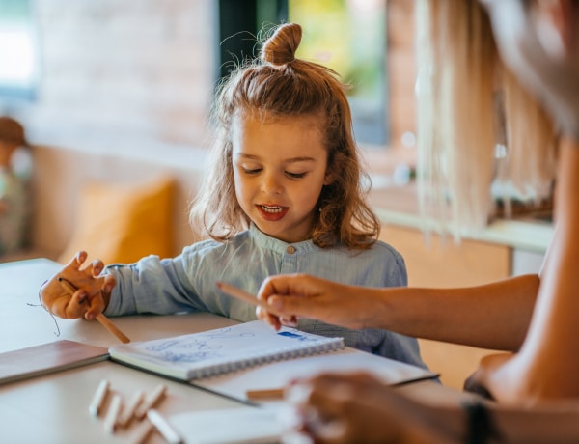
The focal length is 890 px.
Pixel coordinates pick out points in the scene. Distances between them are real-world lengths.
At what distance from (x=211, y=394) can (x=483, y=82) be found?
0.48 meters

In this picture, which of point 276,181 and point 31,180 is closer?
point 276,181

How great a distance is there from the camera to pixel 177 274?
1.55 m

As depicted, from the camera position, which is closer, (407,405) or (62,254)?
(407,405)

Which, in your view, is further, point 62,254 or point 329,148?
point 62,254

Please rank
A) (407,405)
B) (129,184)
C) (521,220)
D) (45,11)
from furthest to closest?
(45,11) > (129,184) > (521,220) > (407,405)

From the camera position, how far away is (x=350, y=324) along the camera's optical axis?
1210 mm

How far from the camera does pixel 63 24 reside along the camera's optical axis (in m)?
4.41

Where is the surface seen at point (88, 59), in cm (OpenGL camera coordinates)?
(-97, 78, -429)

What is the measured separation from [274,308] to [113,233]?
219cm

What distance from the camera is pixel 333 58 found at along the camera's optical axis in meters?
3.04

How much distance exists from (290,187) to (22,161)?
266 centimetres

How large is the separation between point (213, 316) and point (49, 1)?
342cm

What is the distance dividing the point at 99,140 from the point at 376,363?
3.15 m

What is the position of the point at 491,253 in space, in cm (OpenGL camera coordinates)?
(50, -8, -222)

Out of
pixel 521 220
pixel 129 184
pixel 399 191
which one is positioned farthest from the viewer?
pixel 129 184

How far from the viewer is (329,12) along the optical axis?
3.02 metres

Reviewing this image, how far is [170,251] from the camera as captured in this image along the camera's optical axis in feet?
10.6

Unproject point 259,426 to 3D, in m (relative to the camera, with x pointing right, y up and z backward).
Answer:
(-0.03, -0.21, -0.94)

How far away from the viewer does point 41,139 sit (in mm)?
4031

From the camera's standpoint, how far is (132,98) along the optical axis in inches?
160

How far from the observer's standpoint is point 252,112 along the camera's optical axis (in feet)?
5.03

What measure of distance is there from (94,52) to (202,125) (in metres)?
0.90
